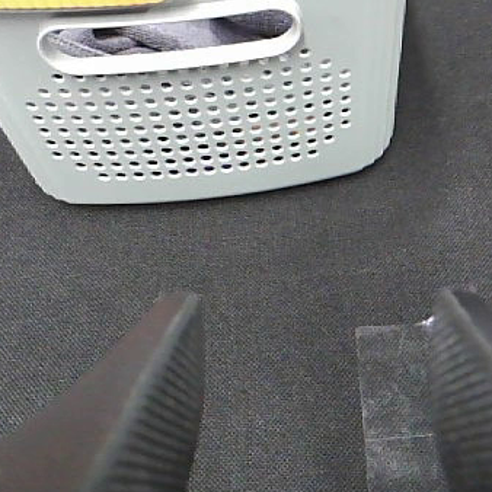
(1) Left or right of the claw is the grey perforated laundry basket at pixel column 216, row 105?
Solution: left
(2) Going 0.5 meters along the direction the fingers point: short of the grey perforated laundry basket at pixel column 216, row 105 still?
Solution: no
